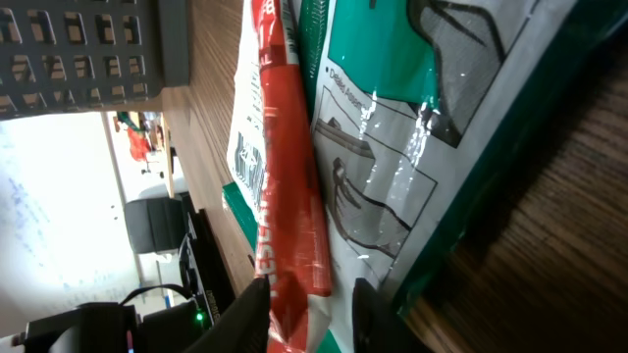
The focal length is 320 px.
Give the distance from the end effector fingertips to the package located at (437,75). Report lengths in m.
approximately 0.068 m

